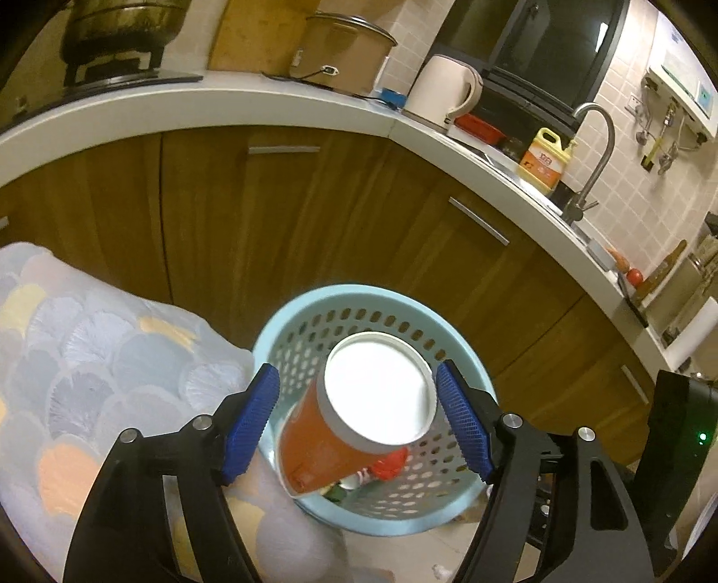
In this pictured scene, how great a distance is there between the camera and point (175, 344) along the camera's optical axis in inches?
5.84

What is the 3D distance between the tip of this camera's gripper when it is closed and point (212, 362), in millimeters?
100

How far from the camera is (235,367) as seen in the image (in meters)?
0.171

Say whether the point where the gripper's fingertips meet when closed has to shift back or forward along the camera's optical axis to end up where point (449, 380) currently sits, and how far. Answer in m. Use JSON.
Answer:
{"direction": "back", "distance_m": 0.027}

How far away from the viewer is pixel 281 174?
1.403 feet

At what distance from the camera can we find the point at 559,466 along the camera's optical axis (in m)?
0.060

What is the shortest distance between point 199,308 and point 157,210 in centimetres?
25.3

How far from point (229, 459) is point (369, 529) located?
0.509ft

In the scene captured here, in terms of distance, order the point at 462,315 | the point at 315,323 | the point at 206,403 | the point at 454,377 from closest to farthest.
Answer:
the point at 454,377
the point at 206,403
the point at 315,323
the point at 462,315

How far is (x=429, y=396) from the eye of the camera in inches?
4.57

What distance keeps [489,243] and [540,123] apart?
2.395 ft

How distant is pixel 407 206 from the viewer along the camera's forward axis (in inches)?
22.57

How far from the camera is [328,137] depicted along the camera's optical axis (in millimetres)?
433

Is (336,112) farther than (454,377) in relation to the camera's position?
Yes

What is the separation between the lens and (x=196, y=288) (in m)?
0.456

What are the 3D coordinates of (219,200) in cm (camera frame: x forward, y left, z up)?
(37.1, 21.6, 15.2)

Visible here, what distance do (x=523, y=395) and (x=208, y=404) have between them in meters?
0.637

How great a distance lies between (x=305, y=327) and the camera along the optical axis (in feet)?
0.996

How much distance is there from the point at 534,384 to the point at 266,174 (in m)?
0.679

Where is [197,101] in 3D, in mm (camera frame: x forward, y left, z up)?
(220, 189, 231)

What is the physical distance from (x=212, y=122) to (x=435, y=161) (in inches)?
15.81

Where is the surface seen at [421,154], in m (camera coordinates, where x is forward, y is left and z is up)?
(0.491, -0.126, 0.287)

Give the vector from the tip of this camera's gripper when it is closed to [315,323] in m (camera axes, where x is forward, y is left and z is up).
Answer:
(0.183, 0.049, 0.006)

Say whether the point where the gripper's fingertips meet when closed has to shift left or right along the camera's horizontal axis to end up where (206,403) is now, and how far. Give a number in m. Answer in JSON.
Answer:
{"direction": "left", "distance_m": 0.083}

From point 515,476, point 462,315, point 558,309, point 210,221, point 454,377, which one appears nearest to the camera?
point 515,476

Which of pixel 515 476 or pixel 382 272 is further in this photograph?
pixel 382 272
